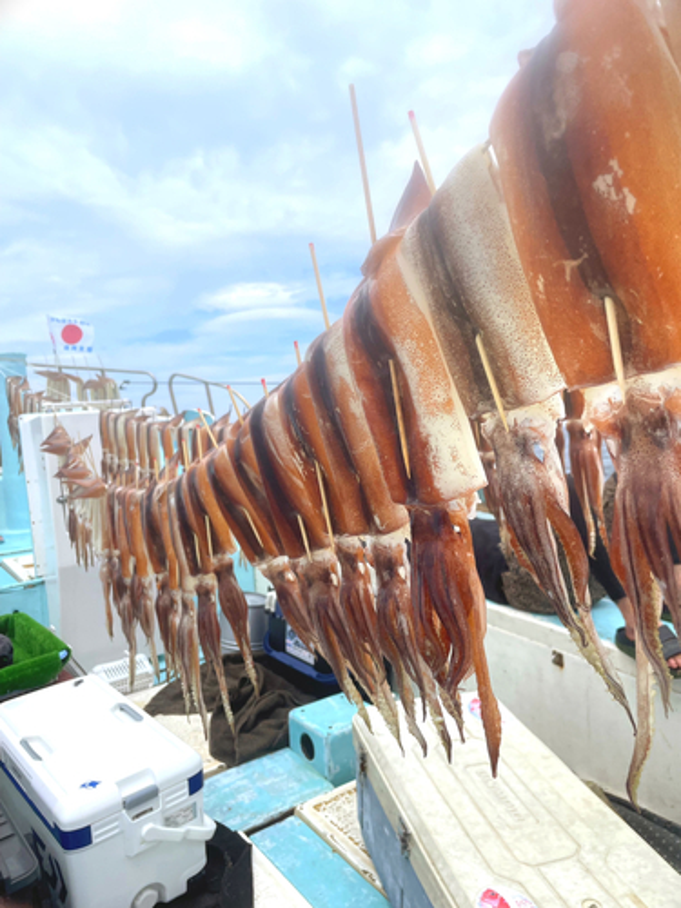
estimated depth of the wooden pole located at (362,166): 61.7 cm
3D dist the surface at (217,534) to the wooden pole located at (362,166): 43.1 cm
the surface at (217,534) z-depth: 81.5 cm
distance from camera to the surface at (444,309): 57.4 cm
depth of the surface at (398,311): 58.8 cm
viewer distance to the surface at (345,645): 66.2 cm
